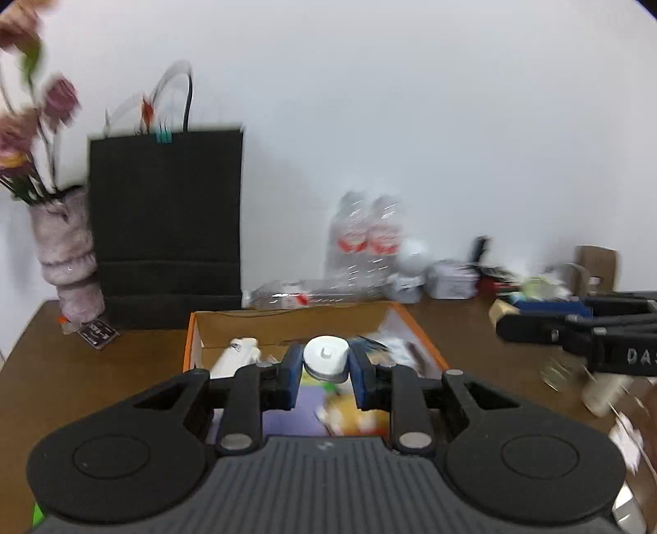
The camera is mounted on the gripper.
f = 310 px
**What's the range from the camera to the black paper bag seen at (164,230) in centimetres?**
40.7 cm

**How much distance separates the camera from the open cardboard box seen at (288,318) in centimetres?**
46.0 cm

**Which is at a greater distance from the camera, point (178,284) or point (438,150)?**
point (438,150)

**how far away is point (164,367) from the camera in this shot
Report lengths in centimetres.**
39.6 cm

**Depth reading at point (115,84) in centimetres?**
34.8 cm

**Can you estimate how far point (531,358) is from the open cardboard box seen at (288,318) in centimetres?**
47.2 cm

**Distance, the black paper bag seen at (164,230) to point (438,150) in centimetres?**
52.3 cm

